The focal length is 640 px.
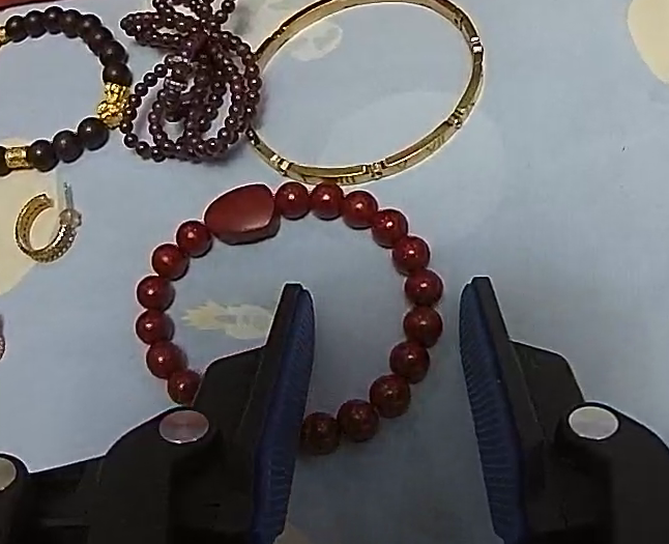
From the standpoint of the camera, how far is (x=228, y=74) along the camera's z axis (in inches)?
5.92

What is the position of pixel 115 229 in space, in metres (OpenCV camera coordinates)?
(-0.054, -0.009, 0.152)

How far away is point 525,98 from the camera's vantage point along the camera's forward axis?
0.464 ft

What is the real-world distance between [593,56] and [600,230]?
4.6 cm

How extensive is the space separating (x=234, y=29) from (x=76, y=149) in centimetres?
5.4

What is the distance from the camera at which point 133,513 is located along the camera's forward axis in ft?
0.227

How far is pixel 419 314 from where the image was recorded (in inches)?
5.01

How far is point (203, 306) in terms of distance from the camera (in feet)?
0.461

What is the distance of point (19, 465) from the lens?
0.076m

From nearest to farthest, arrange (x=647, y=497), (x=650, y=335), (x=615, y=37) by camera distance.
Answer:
(x=647, y=497), (x=650, y=335), (x=615, y=37)

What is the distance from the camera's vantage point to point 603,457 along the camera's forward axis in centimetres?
7.3

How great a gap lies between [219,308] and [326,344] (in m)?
0.025

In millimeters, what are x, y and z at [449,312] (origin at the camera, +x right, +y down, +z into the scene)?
(23, 8, 129)

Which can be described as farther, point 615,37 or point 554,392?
point 615,37

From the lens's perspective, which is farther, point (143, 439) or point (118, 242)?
point (118, 242)

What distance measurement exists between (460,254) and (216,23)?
0.085 metres

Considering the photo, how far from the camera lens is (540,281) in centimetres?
12.7

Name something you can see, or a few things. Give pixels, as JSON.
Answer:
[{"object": "red bead bracelet", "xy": [244, 213]}]
